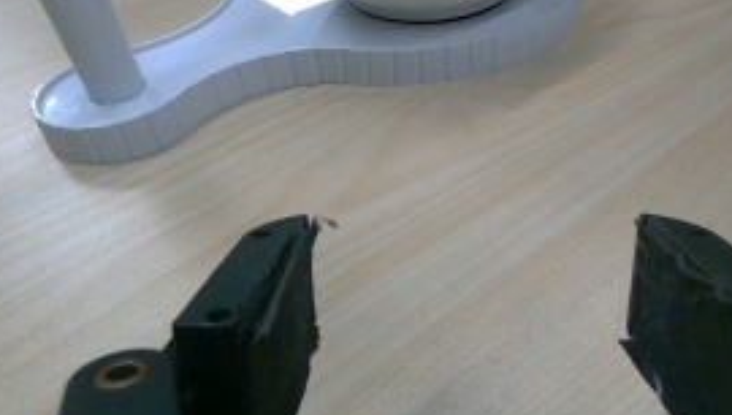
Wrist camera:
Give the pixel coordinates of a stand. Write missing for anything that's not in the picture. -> (299, 52)
